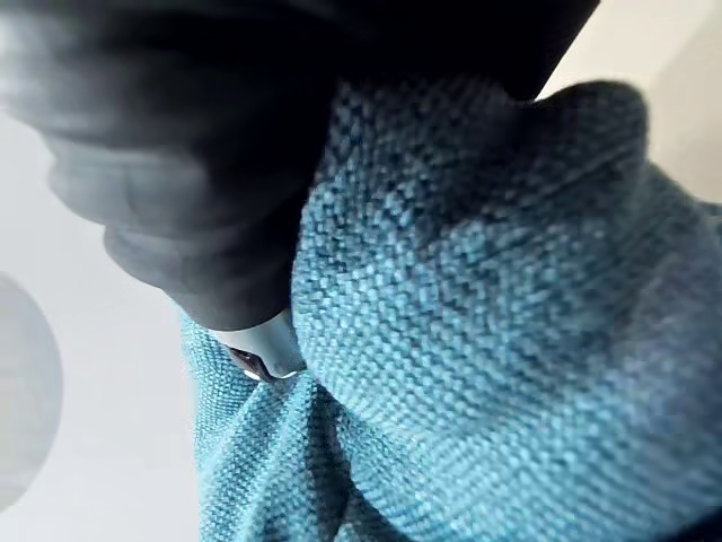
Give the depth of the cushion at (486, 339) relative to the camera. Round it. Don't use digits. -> Two inches.
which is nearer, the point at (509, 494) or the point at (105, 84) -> The point at (105, 84).
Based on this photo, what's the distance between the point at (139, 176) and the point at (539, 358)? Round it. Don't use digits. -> Three inches.
